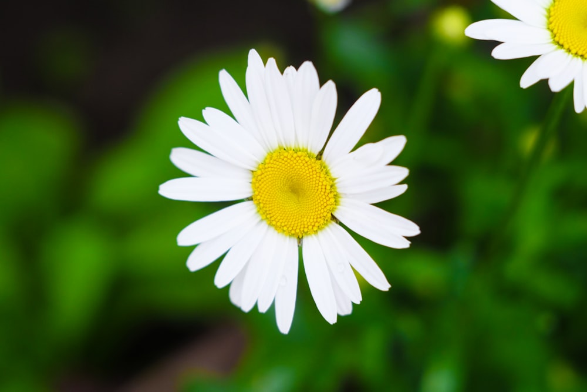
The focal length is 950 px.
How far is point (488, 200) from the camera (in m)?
0.22
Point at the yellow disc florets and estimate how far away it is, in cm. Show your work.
Location: (294, 191)
Endpoints: (268, 154), (320, 229)
Span in the image = sqrt((320 - 268)**2 + (229 - 154)**2) = 91 px
Actual span ~ 1.6 cm
Distance from the camera = focal length * actual span / span in the image = 950 * 1.6 / 91 = 16.7 cm
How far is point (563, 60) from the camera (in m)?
0.15
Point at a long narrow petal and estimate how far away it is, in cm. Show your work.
Location: (260, 100)
Endpoints: (250, 50), (270, 149)
Span in the image = sqrt((270 - 250)**2 + (149 - 50)**2) = 101 px
Actual span ~ 1.6 cm
Distance from the camera = focal length * actual span / span in the image = 950 * 1.6 / 101 = 15.0 cm
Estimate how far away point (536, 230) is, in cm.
20.7
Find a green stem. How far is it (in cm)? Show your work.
Location: (532, 163)
Endpoints: (491, 254), (569, 87)
Span in the image = sqrt((569 - 491)**2 + (254 - 87)**2) = 184 px
Actual span ~ 3.2 cm
Distance from the camera = focal length * actual span / span in the image = 950 * 3.2 / 184 = 16.5 cm
